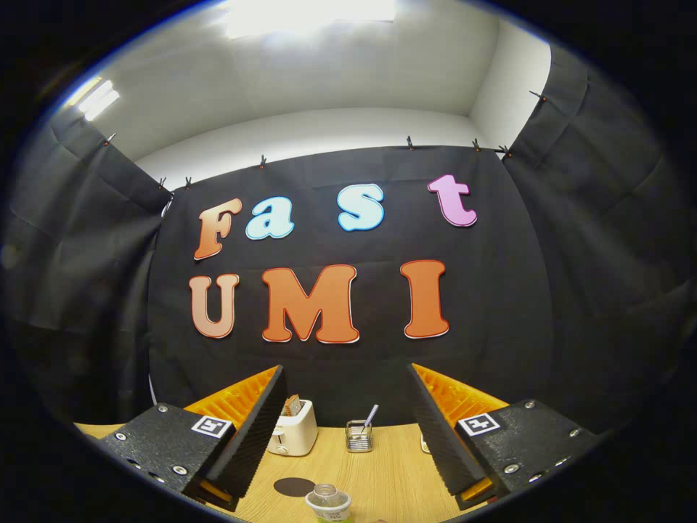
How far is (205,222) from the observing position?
42.15 inches

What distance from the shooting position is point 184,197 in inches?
49.03

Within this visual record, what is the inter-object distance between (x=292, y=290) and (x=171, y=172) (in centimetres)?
205.3

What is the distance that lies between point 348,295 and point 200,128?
268.8 centimetres

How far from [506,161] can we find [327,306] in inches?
47.47

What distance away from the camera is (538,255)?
2.304ft

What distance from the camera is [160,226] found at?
116.2cm

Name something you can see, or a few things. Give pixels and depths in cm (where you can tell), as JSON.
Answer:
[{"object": "upright bottle", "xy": [328, 503]}, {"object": "dark coaster", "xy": [295, 487]}, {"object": "glossy plastic toaster", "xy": [293, 429], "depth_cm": 40.7}, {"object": "wire-metal holder", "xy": [359, 437]}, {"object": "wooden bench", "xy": [385, 472]}]

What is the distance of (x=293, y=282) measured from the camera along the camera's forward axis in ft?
2.65

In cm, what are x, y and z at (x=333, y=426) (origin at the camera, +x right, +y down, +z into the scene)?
(-4.9, 62.0, 60.6)

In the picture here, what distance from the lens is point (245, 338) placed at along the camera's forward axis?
0.77 metres

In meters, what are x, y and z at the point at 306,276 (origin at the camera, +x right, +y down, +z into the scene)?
(-0.147, 0.059, 0.817)

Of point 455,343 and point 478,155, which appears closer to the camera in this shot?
point 455,343

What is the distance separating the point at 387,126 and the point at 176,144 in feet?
7.95

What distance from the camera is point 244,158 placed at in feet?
5.08

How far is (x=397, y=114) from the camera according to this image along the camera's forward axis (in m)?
1.78

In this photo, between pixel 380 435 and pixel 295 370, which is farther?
pixel 295 370

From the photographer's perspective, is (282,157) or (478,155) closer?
(478,155)
